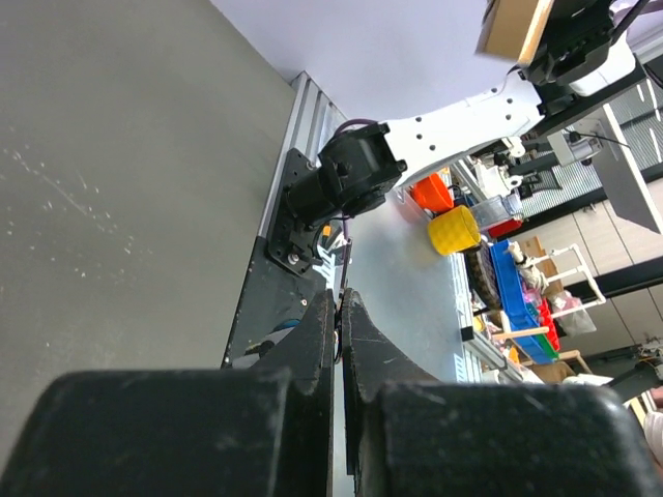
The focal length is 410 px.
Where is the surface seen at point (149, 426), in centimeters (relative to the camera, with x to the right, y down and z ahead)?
(-1.5, 1.4, 3.2)

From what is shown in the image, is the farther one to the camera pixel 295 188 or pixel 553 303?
pixel 553 303

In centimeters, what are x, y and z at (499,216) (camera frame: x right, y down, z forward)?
(33.6, -6.6, 83.3)

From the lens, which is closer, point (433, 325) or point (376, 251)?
point (376, 251)

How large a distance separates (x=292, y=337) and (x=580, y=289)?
4.495m

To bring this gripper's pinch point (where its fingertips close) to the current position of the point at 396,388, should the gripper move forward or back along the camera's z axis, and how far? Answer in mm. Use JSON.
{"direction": "back", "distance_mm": 115}

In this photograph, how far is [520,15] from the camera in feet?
0.255

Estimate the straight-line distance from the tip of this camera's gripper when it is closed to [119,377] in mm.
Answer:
116

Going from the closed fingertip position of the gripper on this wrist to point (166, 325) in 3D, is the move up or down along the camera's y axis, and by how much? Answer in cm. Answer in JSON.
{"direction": "down", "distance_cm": 4.4}

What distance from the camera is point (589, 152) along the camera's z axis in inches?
34.10

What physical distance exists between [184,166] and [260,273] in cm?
13.7

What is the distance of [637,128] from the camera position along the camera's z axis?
4031mm

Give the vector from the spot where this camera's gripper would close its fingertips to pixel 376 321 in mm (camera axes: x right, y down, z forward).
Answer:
(56, 86, 437)

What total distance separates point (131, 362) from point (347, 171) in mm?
273

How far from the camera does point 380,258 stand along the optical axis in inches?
26.40

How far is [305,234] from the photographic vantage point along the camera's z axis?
513 mm

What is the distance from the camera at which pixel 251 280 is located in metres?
0.428

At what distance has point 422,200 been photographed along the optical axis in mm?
898

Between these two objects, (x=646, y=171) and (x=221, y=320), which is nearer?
(x=221, y=320)

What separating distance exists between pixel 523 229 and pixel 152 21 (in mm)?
4800

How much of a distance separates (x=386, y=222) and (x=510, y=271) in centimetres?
113.7

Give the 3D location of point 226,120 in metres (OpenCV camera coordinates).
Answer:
(-0.137, -0.159, 0.499)

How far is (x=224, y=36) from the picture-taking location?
0.566m

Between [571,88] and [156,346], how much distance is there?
50.5 centimetres

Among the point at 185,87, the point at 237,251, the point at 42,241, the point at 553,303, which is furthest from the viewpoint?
the point at 553,303

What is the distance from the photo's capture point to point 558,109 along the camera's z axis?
1.526 ft

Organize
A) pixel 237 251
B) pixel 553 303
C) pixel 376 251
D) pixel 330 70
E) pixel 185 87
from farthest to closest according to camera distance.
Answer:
pixel 553 303 → pixel 330 70 → pixel 376 251 → pixel 185 87 → pixel 237 251
